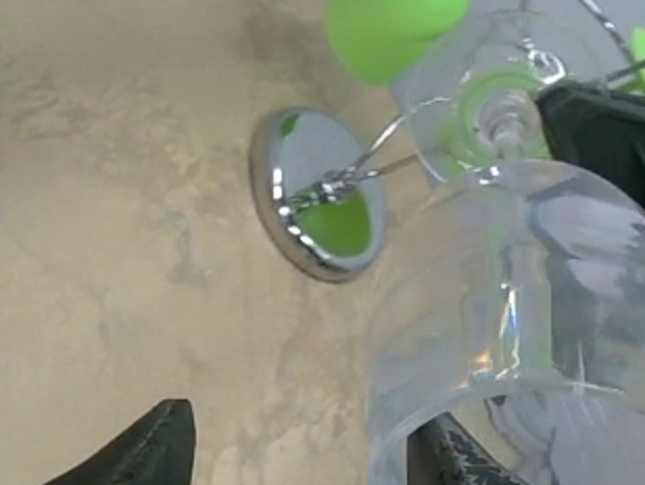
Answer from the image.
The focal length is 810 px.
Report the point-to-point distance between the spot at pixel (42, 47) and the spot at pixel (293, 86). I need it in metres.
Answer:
about 0.242 m
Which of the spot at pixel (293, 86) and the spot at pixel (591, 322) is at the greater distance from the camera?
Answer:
the spot at pixel (293, 86)
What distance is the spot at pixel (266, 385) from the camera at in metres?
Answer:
about 0.571 m
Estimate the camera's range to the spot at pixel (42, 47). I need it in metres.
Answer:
about 0.518 m
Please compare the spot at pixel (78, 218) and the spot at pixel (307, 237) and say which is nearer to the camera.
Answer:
the spot at pixel (78, 218)
